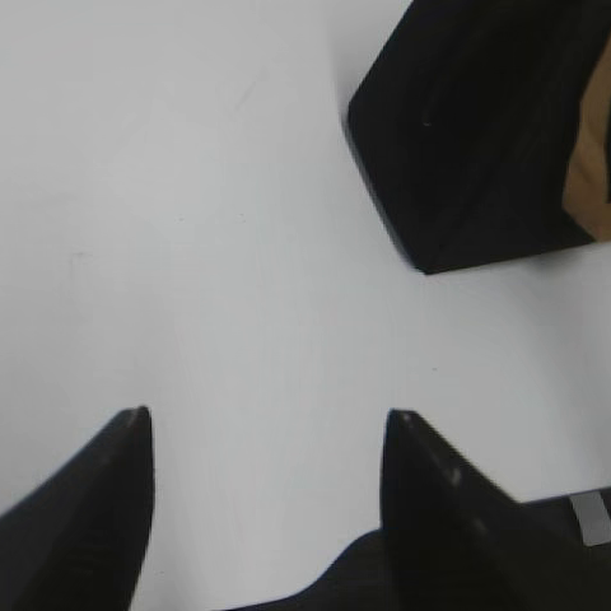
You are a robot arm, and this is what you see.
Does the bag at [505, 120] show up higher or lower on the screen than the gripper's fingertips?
higher
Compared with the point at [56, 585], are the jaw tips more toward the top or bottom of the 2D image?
top
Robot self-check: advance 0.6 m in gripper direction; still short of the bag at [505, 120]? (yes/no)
no
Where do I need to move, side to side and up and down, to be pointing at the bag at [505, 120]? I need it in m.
right 0.132; up 0.038
